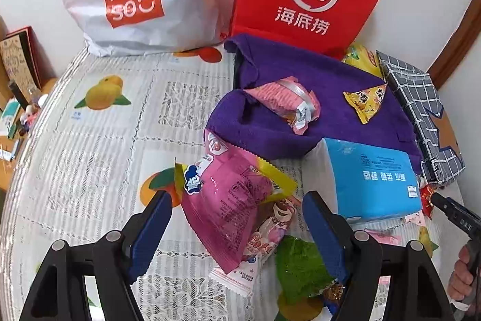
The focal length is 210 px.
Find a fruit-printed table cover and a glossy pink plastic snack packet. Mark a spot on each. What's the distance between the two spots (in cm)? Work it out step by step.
Fruit-printed table cover: pixel (105, 142), depth ~ 20.8 cm
Glossy pink plastic snack packet: pixel (226, 185), depth ~ 14.8 cm
Difference across the image ~ 14.7 cm
Depth difference = 20.8 - 14.8 = 6.0 cm
Distance = sqrt(difference across the image**2 + depth difference**2) = sqrt(14.7**2 + 6.0**2) = 15.9 cm
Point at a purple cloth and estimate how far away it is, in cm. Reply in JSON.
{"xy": [240, 119], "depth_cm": 22.0}
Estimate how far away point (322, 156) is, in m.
0.198
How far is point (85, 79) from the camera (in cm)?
25.2
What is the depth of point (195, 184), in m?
0.160
